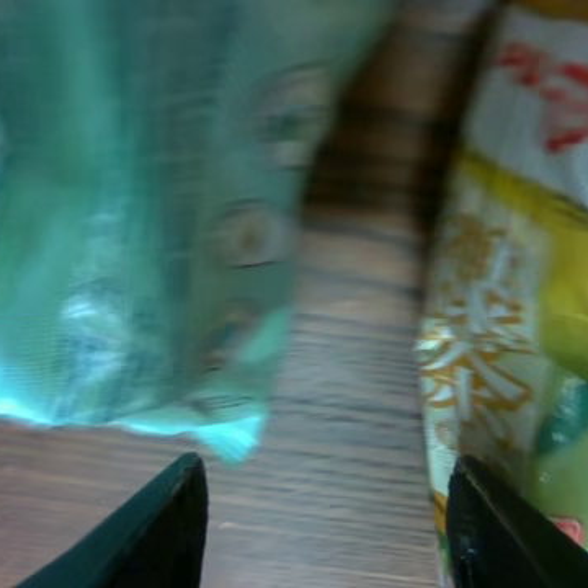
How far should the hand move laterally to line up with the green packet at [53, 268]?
Maybe 0.035 meters left.

